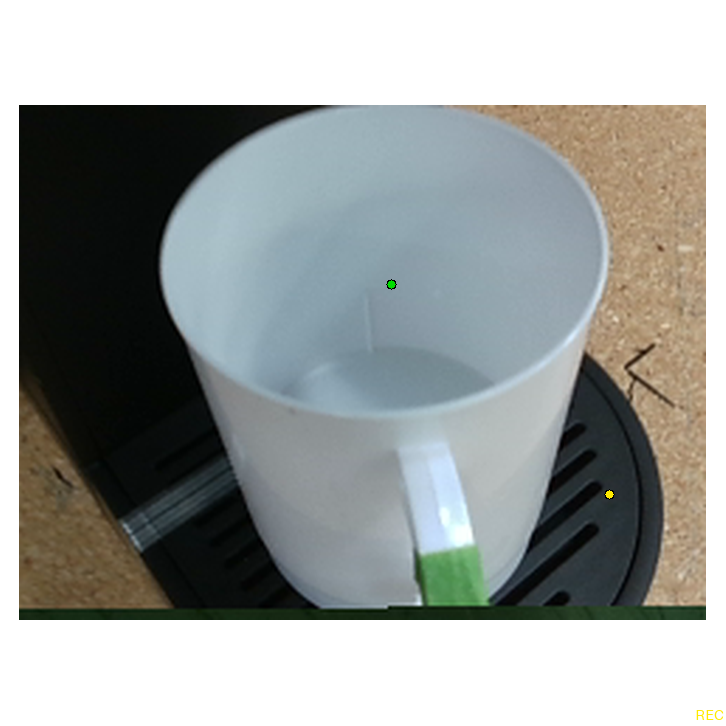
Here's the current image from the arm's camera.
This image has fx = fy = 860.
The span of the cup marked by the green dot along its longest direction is 10.2 cm.
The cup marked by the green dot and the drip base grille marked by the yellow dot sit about 6.8 cm from each other.
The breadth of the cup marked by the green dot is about 6.7 cm.
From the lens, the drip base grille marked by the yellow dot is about 19.6 cm away.
